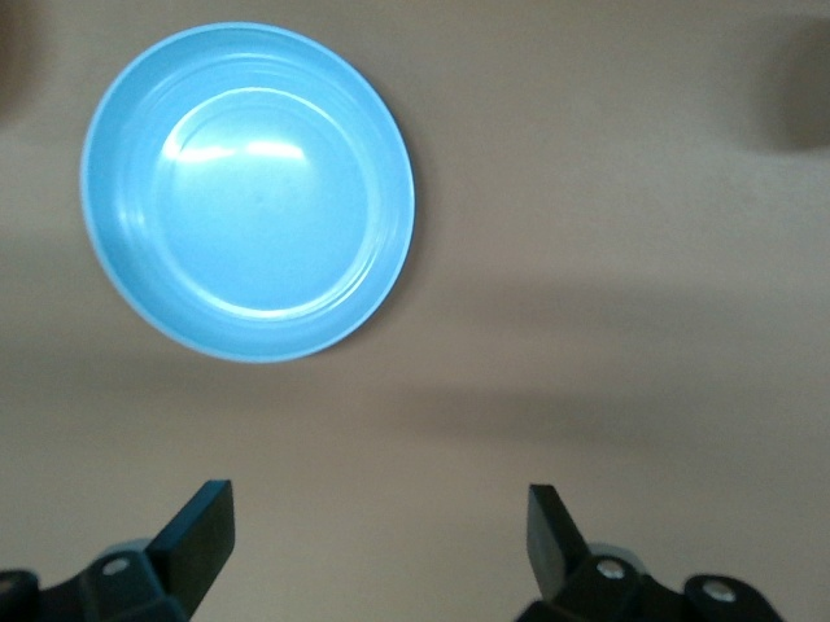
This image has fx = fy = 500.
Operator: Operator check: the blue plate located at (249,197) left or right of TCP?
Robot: To bring the tool in line with the blue plate located at (249,197), nudge it left.
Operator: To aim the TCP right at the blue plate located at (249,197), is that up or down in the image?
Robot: In my own camera frame, to point at the blue plate located at (249,197) I have to go up.
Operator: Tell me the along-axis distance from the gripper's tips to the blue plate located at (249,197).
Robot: Counting only the direction the gripper points, the blue plate located at (249,197) is ahead of the jaw tips by 6.7 inches.
